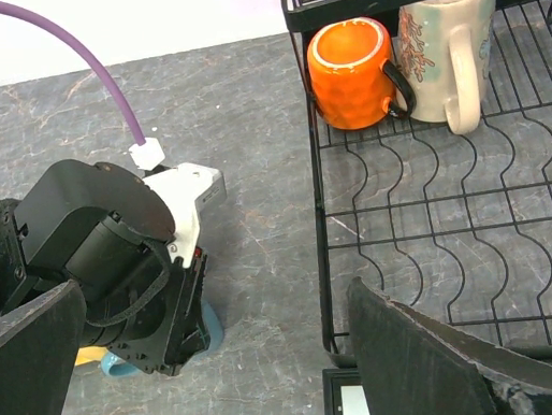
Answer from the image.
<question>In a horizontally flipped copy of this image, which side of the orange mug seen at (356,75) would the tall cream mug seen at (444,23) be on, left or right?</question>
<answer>left</answer>
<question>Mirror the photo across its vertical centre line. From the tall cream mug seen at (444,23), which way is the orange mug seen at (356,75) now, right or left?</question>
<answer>right</answer>
